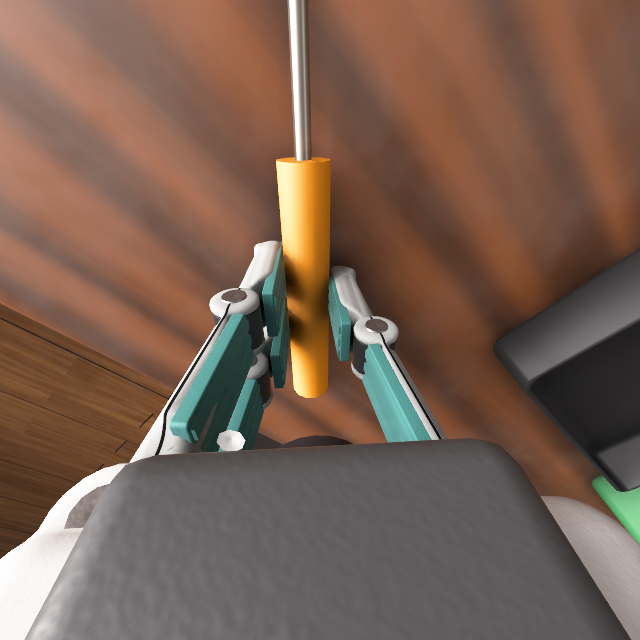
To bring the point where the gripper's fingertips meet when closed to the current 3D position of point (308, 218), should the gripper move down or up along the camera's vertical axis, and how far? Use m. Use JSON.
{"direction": "up", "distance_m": 0.030}

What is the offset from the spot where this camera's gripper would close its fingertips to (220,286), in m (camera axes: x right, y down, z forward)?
(-0.045, -0.009, 0.019)

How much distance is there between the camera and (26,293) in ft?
0.49

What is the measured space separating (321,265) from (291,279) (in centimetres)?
1.4

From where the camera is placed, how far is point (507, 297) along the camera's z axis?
0.17 metres

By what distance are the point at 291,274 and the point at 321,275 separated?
1.3 cm

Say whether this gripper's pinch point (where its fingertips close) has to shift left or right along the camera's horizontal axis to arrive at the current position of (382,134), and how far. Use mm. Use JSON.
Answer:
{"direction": "right", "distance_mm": 30}

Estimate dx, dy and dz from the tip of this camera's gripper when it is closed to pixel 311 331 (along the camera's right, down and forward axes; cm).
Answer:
(0.1, 1.3, 0.7)

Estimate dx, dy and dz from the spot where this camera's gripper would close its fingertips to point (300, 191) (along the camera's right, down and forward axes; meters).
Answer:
(-0.002, -0.038, -0.027)

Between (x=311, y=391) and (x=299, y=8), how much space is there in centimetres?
14.8

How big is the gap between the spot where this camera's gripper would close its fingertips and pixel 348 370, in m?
0.07

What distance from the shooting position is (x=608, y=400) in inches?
8.41

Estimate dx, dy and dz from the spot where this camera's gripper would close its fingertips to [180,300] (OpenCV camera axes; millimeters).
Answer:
(-67, -2, 23)

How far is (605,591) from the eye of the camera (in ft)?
0.10

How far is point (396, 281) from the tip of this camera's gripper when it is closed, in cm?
5.2

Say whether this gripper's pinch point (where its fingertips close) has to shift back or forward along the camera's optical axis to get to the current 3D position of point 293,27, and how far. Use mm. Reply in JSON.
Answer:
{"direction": "back", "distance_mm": 45}

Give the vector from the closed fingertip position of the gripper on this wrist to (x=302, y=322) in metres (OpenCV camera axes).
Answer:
(-0.003, 0.009, 0.004)

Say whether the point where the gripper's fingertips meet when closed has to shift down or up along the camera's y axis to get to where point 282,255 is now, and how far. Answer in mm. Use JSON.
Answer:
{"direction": "up", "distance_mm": 19}

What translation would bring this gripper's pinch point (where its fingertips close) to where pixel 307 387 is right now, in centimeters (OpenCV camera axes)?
(-0.1, 4.4, 2.7)

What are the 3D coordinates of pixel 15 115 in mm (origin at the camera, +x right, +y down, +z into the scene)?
(-111, -75, 109)
